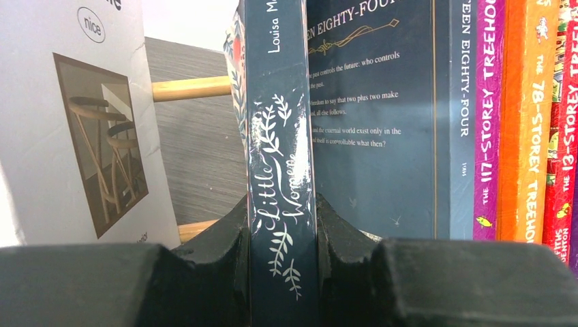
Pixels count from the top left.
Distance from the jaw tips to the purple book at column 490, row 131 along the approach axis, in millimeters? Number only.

14

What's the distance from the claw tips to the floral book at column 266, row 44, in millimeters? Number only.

78

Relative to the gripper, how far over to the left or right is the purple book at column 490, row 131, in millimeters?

right: 94

